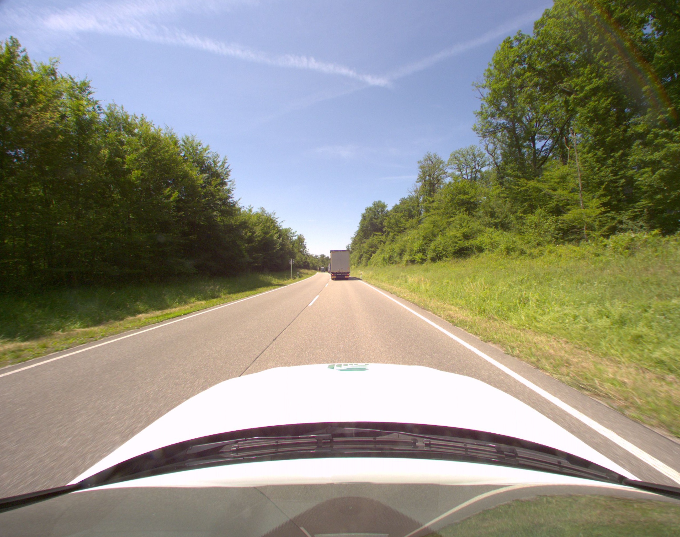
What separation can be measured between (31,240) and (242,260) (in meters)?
16.8

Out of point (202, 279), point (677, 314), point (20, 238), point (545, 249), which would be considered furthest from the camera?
point (202, 279)

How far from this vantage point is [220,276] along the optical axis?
2688 cm

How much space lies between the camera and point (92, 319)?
7.91 metres

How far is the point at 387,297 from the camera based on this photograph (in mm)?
12928

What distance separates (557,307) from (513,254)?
39.2ft

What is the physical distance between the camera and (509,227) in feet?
86.4

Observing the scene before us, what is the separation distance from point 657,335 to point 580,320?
1.29 meters

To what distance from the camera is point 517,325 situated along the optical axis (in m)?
6.93

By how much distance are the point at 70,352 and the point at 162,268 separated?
47.5 feet

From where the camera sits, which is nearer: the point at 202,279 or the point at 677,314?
the point at 677,314

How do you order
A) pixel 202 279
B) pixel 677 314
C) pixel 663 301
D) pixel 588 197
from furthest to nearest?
pixel 202 279 → pixel 588 197 → pixel 663 301 → pixel 677 314

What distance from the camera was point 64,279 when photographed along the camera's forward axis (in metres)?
13.3

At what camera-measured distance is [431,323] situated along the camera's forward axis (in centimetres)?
694

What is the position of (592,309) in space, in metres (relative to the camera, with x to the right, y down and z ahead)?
(6.60, 1.11, 6.77)

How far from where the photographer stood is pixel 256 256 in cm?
3475

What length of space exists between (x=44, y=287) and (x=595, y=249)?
24.1m

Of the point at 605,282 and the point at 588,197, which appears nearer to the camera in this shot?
the point at 605,282

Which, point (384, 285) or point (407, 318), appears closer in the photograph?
point (407, 318)

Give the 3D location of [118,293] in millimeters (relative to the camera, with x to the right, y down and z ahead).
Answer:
(-10573, 1212, 11899)

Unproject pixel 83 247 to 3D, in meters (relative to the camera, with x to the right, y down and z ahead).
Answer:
(-13.16, -0.99, 12.80)

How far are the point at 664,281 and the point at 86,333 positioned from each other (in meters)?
14.9

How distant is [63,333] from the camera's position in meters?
6.68
